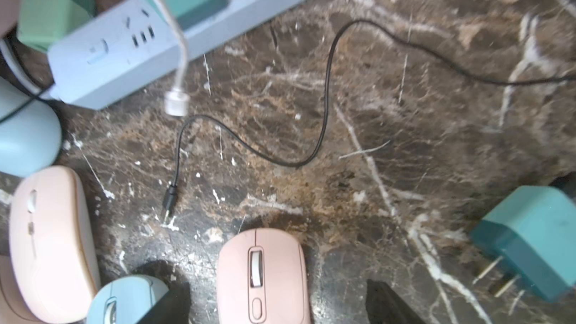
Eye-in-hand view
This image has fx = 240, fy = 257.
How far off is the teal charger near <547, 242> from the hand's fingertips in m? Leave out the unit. 0.147
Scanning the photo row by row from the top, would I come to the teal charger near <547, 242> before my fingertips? Yes.
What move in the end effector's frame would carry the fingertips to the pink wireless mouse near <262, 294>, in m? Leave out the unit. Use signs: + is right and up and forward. -0.010, -0.042, 0.031
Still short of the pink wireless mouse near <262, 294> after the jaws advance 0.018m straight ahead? Yes.
